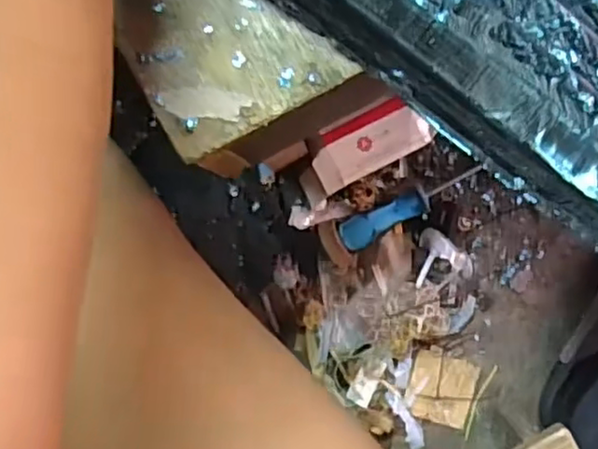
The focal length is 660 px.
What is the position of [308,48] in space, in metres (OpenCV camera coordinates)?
(0.006, -0.092, 0.344)

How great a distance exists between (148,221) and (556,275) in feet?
1.397

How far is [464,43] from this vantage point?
317 millimetres

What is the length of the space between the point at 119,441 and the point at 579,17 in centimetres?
34.4

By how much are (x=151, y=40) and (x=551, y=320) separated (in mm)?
494

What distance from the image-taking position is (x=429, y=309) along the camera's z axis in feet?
2.006

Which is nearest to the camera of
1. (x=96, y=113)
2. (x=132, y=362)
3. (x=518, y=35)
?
(x=96, y=113)

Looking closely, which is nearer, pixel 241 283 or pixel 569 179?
pixel 569 179

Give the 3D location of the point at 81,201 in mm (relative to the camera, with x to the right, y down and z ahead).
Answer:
(-70, -8, 227)

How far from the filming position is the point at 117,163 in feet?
1.422

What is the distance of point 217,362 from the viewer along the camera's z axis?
1.352ft

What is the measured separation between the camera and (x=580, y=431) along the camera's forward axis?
559mm

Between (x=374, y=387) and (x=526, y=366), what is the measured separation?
159 millimetres

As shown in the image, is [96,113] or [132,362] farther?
[132,362]

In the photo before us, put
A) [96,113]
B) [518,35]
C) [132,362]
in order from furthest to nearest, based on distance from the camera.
[132,362] > [518,35] > [96,113]

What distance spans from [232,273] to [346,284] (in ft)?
0.373

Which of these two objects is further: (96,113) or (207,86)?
(207,86)

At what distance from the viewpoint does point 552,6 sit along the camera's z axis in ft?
1.032

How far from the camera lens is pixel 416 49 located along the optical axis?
1.045 feet

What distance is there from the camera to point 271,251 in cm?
65.8

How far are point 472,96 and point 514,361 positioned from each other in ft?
1.340

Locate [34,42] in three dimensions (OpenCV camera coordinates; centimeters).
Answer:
(-8.2, -5.7, 22.0)

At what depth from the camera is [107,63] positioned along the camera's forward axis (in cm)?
25.5
